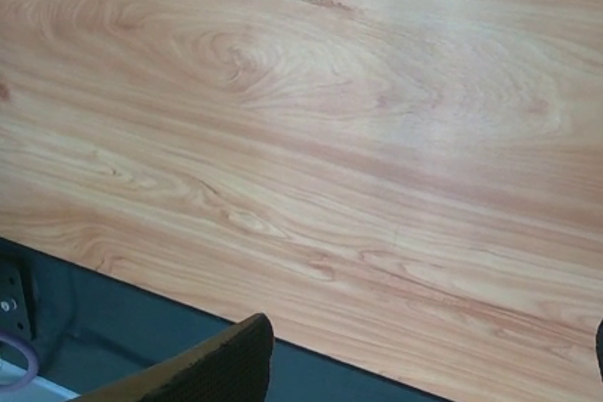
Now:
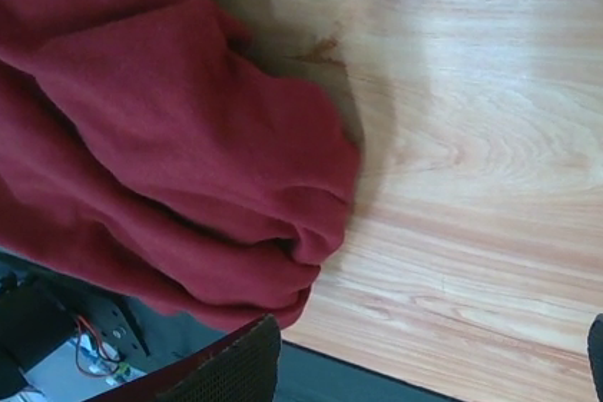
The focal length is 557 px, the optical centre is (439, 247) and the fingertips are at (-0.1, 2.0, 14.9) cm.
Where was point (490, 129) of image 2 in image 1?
[469, 75]
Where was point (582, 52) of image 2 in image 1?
[556, 10]
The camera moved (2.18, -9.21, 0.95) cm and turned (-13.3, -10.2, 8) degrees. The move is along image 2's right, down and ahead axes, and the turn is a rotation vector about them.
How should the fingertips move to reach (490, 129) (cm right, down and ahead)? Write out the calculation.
In image 1: (469, 75)
Lens distortion: small
Without the rotation = (469, 75) rotated by (13.3, 10.2, -8) degrees = (542, -97)
Disparity in y = -97 - 129 = -226 px
Pixels from centre = -97 - 247 = -344 px
Depth = (focal length * move down - pixels from centre * move ahead) / disparity = (557 * (-9.21) - (-344) * 0.95) / (-226) = (-5129.97 - (-326.8)) / (-226) = -4803.17 / (-226) = 21.3 cm
Right of the camera = (x - centre x) * depth / focal length = (490 - 439) * 21.3 / 557 = 2.0 cm
Down from the camera = (y - centre y) * depth / focal length = (129 - 247) * 21.3 / 557 = -4.5 cm
From the fingertips = (right, down, depth) - fingertips = (2.0, -4.5, 21.3) - (-0.1, 2.0, 14.9) = (2.1, -6.5, 6.4) cm
Between the fingers? no
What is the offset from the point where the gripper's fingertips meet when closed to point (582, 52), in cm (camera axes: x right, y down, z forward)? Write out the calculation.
In image 1: (556, 10)
Lens distortion: small
Without the rotation = (556, 10) rotated by (13.3, 10.2, -8) degrees = (639, -208)
Disparity in y = -208 - 52 = -260 px
Pixels from centre = -208 - 247 = -455 px
Depth = (focal length * move down - pixels from centre * move ahead) / disparity = (557 * (-9.21) - (-455) * 0.95) / (-260) = (-5129.97 - (-432.25)) / (-260) = -4697.72 / (-260) = 18.1 cm
Right of the camera = (x - centre x) * depth / focal length = (582 - 439) * 18.1 / 557 = 4.6 cm
Down from the camera = (y - centre y) * depth / focal length = (52 - 247) * 18.1 / 557 = -6.3 cm
From the fingertips = (right, down, depth) - fingertips = (4.6, -6.3, 18.1) - (-0.1, 2.0, 14.9) = (4.7, -8.3, 3.2) cm
Between the fingers? no
